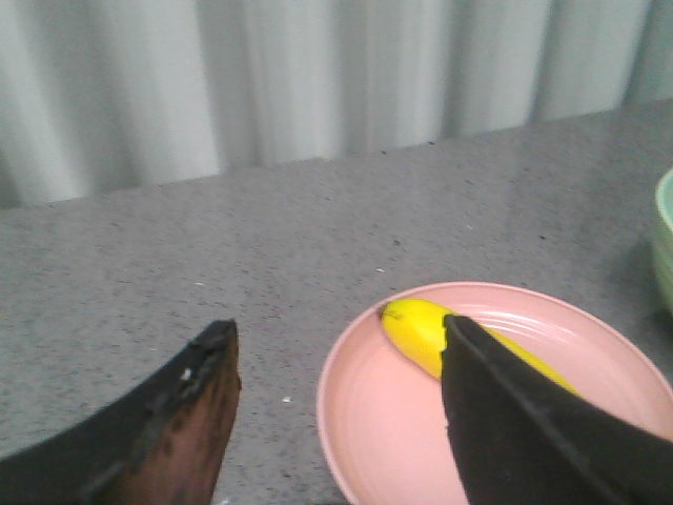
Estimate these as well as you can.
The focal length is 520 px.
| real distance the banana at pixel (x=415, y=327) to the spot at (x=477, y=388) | 242 mm |
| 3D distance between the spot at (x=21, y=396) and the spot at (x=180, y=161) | 323 mm |
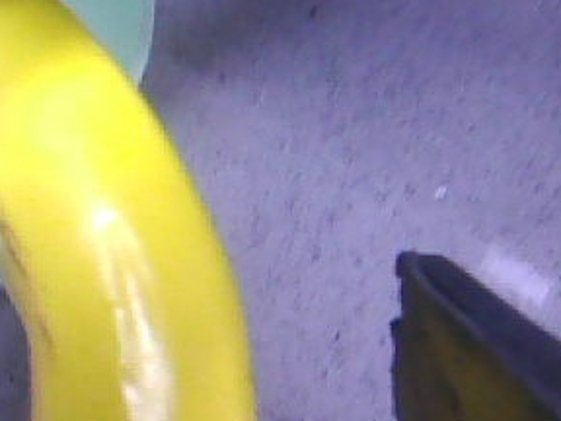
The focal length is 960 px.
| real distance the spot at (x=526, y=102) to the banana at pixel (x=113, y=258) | 281 mm |
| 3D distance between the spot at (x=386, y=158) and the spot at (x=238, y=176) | 58 mm |
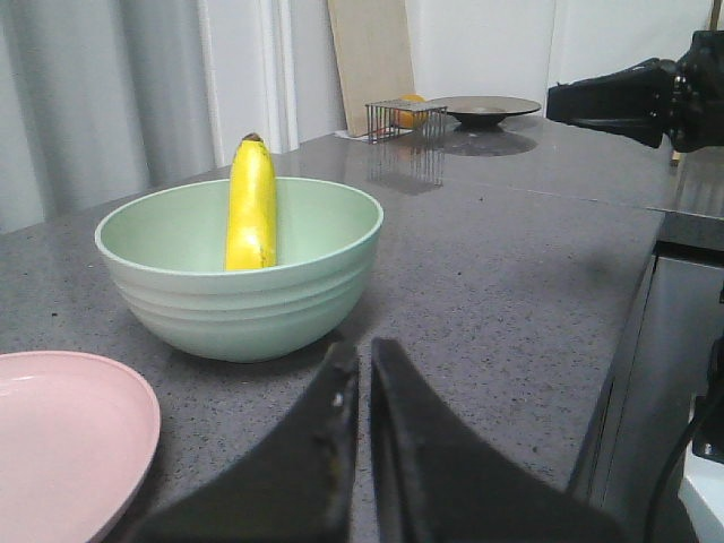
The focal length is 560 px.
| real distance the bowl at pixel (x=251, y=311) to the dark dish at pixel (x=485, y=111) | 975 mm |
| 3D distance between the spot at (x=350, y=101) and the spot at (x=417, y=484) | 1026 mm |
